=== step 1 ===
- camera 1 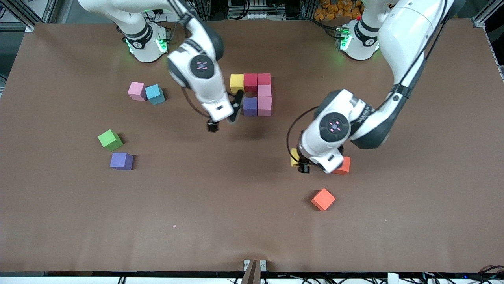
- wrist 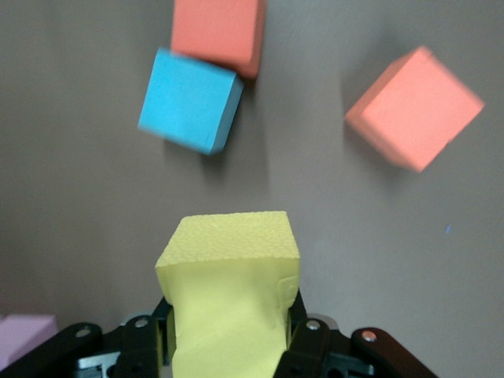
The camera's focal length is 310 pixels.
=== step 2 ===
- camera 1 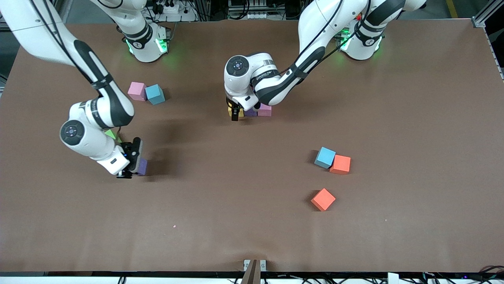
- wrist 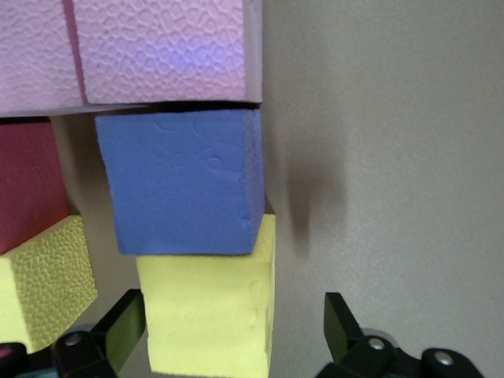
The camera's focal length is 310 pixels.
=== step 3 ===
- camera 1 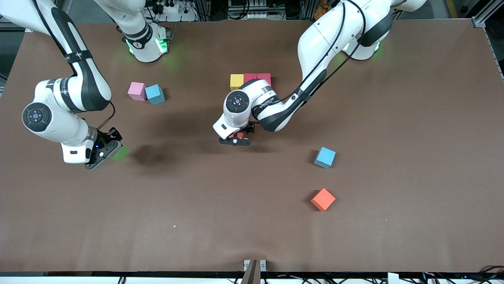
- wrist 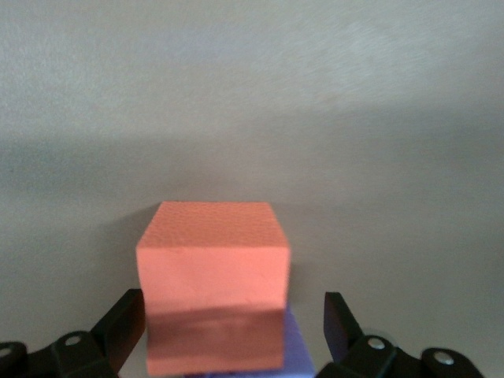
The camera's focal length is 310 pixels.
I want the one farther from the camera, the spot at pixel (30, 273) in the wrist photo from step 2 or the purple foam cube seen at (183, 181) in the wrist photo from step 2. the spot at pixel (30, 273) in the wrist photo from step 2
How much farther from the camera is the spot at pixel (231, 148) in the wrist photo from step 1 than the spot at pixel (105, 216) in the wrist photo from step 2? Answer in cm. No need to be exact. 10 centimetres
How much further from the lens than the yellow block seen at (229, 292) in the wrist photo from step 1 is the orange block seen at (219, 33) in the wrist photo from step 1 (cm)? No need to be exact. ~9 centimetres
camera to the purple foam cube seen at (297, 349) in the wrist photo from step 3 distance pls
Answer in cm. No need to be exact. ~15 centimetres
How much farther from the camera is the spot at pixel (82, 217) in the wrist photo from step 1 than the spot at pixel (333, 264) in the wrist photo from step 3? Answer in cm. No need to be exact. 13 centimetres
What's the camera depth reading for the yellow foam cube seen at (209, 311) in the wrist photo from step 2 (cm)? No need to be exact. ~14 centimetres
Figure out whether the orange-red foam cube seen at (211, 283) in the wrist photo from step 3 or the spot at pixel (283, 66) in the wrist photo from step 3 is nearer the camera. the orange-red foam cube seen at (211, 283) in the wrist photo from step 3
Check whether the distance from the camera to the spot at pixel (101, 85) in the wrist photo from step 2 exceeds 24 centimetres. no
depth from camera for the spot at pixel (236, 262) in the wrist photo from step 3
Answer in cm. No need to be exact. ~12 centimetres
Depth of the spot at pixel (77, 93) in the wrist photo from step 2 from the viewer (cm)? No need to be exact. ~11 centimetres
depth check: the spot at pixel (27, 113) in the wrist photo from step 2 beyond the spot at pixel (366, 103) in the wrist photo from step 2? no
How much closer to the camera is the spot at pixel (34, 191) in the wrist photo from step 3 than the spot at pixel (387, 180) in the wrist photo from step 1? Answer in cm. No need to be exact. 13 centimetres
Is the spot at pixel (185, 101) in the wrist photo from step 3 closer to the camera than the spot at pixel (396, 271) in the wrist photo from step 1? yes
